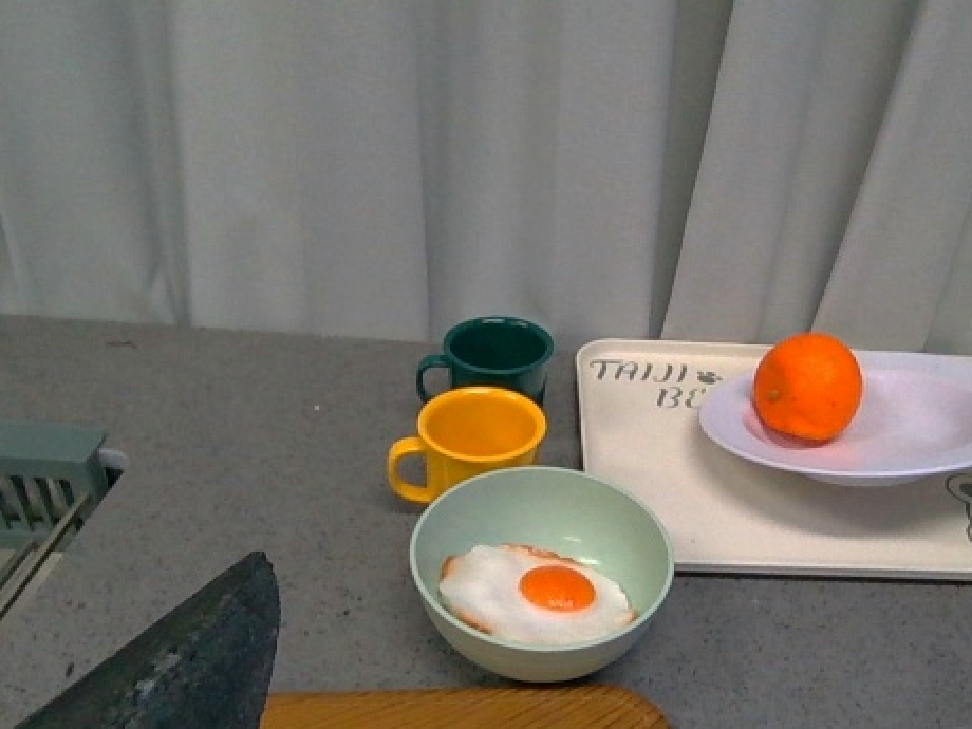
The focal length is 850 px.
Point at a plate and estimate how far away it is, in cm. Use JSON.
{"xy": [935, 415], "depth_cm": 61.7}
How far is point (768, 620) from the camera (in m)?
0.477
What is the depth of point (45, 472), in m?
0.567
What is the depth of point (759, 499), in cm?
57.0
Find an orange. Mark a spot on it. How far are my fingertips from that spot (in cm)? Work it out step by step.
Where the fingertips would meet: pixel (631, 582), depth ≈ 10.2 cm
Orange: pixel (808, 379), depth ≈ 55.1 cm
Ahead = object depth - fingertip depth = 55.1 - 10.2 = 44.9 cm
Right of the fingertips ≈ 16.1 cm
Down from the fingertips ≈ -5.1 cm
Total distance = sqrt(ahead^2 + right^2 + down^2) = sqrt(44.9^2 + 16.1^2 + (-5.1)^2) = 48.0 cm
